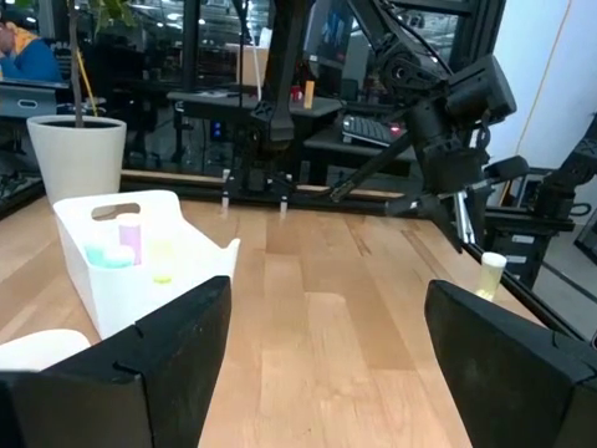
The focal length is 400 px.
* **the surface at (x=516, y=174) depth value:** 50.2 centimeters
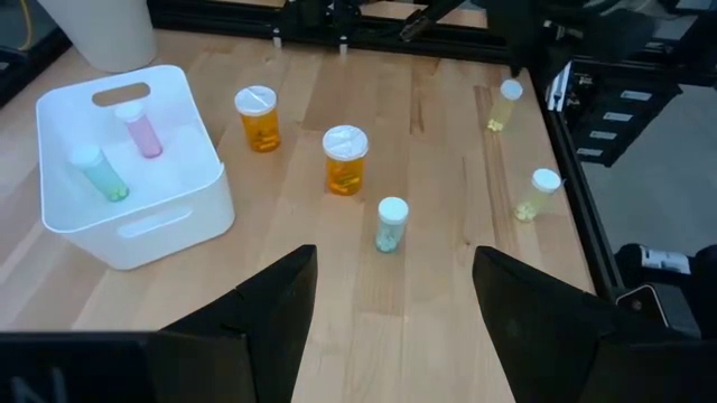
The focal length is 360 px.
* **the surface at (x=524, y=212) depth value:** 39.4 centimeters
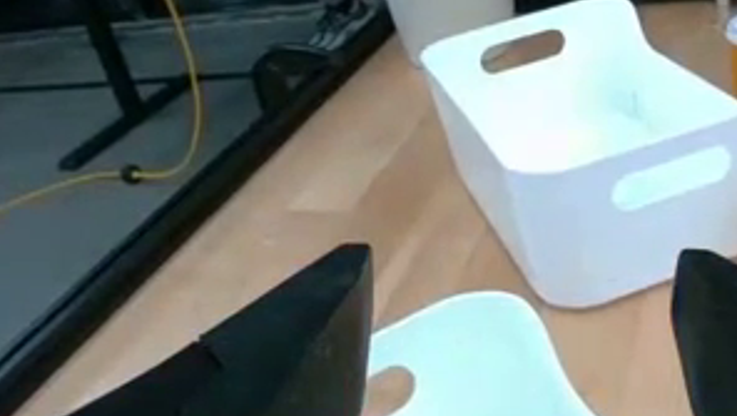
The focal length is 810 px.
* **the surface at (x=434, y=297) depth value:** 41.4 centimeters
